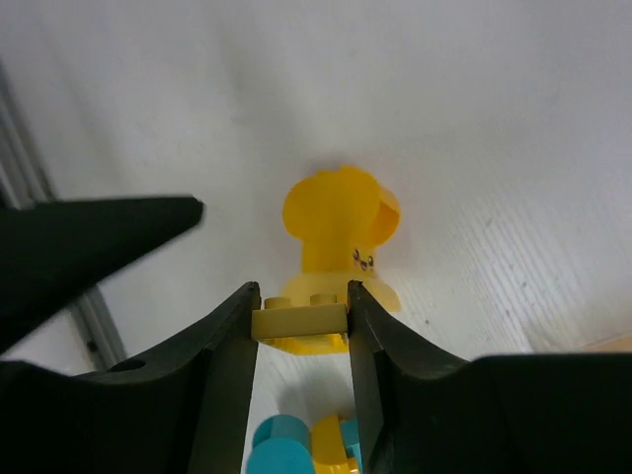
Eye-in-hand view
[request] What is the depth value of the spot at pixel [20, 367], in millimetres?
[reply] 34 mm.
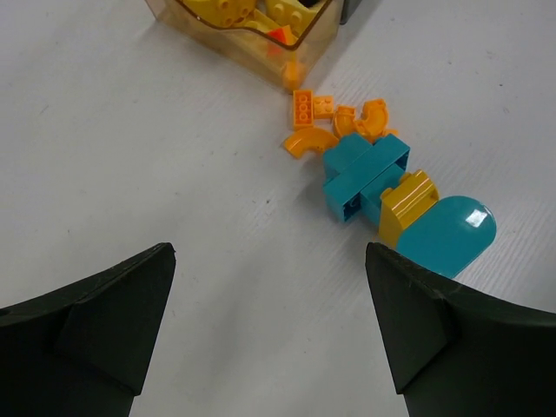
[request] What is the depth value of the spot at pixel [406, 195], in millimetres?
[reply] 205 mm.
